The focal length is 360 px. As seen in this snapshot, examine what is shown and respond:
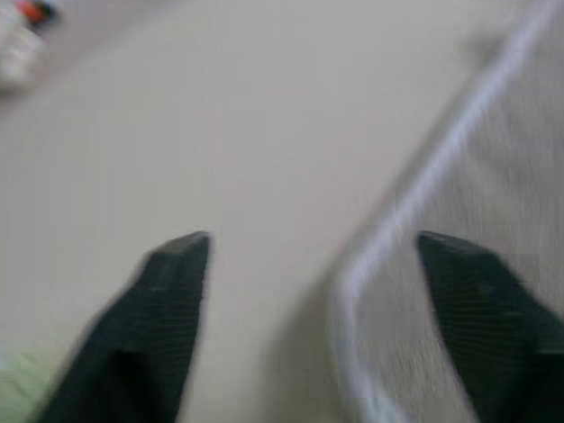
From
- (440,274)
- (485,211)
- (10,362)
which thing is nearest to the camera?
(440,274)

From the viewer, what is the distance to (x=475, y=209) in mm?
150

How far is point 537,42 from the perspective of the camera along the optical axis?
0.211 metres

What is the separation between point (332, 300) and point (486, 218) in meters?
0.073

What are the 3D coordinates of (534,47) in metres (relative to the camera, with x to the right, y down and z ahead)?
(0.151, -0.098, 0.209)

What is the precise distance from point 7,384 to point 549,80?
0.900ft

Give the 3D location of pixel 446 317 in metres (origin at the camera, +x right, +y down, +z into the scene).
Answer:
(0.040, 0.026, 0.086)

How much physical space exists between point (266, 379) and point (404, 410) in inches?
1.88

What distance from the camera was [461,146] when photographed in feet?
0.569

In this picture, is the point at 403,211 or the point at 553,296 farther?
the point at 403,211

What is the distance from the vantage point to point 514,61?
8.04 inches

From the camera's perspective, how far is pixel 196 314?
0.279ft

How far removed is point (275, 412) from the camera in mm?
121

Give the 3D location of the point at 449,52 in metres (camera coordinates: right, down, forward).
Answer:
(0.106, -0.101, 0.223)

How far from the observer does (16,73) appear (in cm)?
32.9

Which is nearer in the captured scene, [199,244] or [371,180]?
[199,244]

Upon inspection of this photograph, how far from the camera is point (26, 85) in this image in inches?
12.57

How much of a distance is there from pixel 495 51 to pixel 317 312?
195 millimetres

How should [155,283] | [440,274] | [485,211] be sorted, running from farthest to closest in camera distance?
1. [485,211]
2. [440,274]
3. [155,283]

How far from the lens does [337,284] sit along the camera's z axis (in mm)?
145

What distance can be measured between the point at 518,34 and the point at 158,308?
264mm

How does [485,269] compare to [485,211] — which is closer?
[485,269]

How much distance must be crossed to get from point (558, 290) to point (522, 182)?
5.1 centimetres
